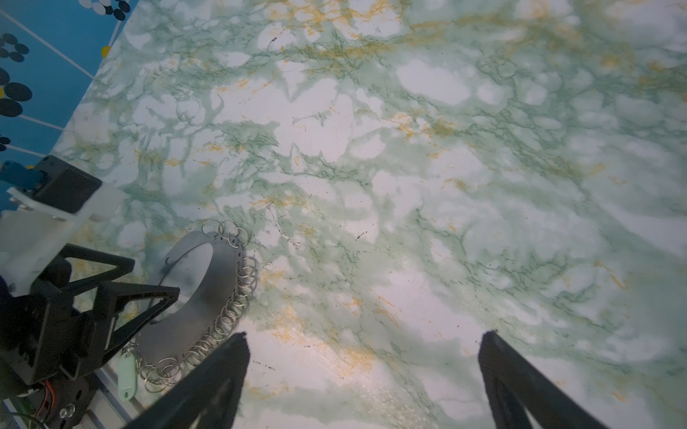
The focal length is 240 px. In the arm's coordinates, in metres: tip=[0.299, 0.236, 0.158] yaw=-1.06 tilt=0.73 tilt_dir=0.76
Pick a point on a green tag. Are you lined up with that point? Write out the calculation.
Green tag: at (127, 359)
Going straight down, the gripper lands at: (392, 300)
Gap right in the picture ≈ -0.326 m
Gap up in the picture ≈ -0.073 m
Picture right, in the arm's axes = (cos(yaw), sin(yaw)) = (cos(-1.06), sin(-1.06)) = (0.489, -0.872)
Picture up, in the arm's axes = (-sin(yaw), cos(yaw)) = (0.872, 0.489)
Move = gap right × picture right + gap up × picture up = -0.326 × (0.489, -0.872) + (-0.073) × (0.872, 0.489) = (-0.223, 0.249) m
Target = tip + move = (0.299, 0.236) + (-0.223, 0.249) = (0.076, 0.485) m
Length of the move = √((-0.223)² + 0.249²) = 0.334 m
Lined up (within 0.02 m)? 0.334 ≥ 0.02, so no
